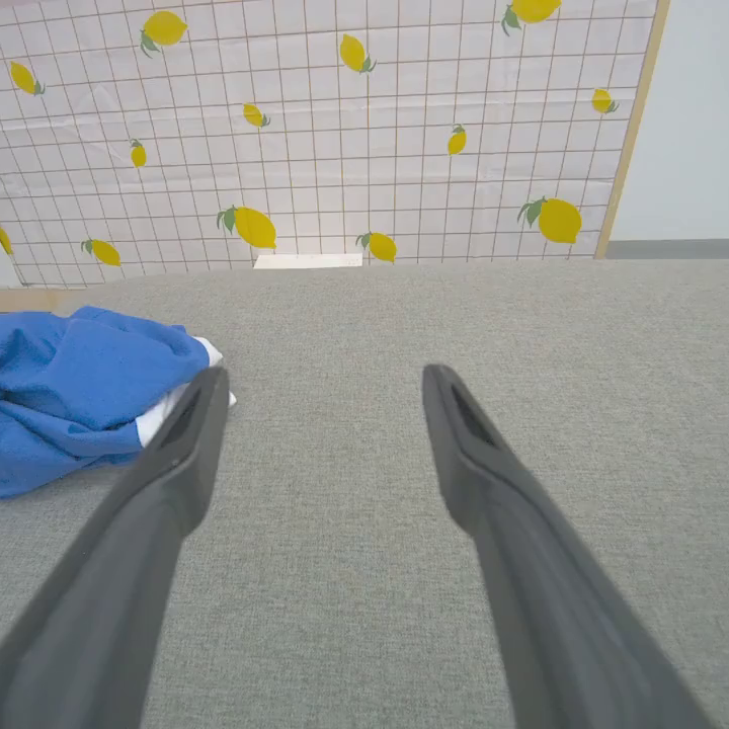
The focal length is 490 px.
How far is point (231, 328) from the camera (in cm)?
40.2
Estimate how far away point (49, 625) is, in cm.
5.4
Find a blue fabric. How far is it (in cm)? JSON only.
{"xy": [52, 378], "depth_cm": 26.2}
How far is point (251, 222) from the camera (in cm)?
97.6
